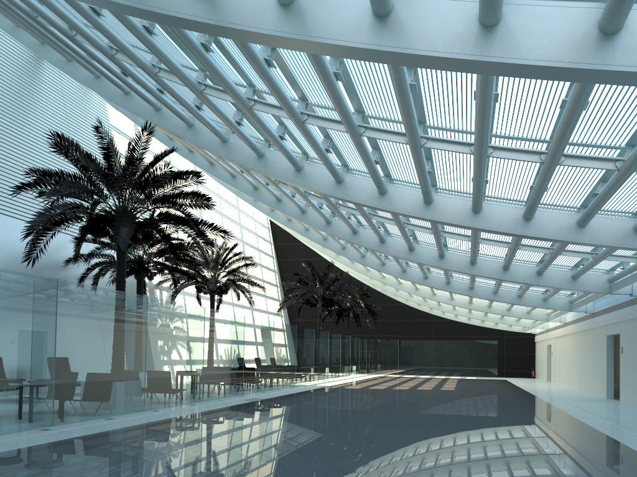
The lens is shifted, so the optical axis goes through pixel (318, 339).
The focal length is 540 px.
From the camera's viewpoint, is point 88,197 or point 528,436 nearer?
point 528,436

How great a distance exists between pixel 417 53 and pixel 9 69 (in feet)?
64.4

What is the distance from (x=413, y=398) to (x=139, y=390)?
961 cm

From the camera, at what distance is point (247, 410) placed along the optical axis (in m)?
13.4

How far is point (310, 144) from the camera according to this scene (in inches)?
367

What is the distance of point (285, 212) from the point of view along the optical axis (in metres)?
18.1

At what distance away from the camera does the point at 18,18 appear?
1164cm

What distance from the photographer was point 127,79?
37.0 feet

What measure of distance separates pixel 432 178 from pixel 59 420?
8.29 metres

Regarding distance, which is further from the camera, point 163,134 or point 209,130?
point 163,134

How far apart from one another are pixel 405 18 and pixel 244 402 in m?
12.1

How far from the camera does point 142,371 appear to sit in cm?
1230

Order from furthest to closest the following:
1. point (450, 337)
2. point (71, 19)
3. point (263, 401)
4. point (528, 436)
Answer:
point (450, 337) > point (263, 401) > point (528, 436) > point (71, 19)

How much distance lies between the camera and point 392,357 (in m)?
40.5

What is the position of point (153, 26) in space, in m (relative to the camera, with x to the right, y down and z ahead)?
(-2.30, -4.38, 7.58)

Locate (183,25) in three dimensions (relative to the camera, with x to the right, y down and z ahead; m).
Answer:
(-1.40, -3.26, 5.63)

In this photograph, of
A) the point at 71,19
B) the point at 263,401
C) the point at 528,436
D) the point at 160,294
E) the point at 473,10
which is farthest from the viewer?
the point at 160,294

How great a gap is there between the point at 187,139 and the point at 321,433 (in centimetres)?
740

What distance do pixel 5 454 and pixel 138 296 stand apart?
553 cm

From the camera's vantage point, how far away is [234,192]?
2528 centimetres

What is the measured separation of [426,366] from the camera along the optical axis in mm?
39825

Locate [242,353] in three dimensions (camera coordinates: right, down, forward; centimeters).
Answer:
(-250, 45, 1777)

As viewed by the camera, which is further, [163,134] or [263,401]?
[163,134]
